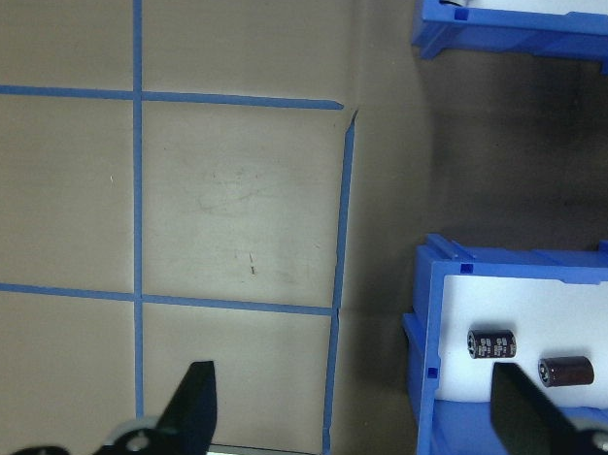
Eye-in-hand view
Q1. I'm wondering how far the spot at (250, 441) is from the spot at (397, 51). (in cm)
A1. 49.9 centimeters.

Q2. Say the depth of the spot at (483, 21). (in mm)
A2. 348 millimeters.

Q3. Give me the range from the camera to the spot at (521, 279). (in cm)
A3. 48.2 centimeters.

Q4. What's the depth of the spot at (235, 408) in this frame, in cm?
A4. 56.5 centimeters.

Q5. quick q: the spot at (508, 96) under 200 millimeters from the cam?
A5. No.

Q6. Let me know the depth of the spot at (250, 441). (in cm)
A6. 57.1 centimeters.

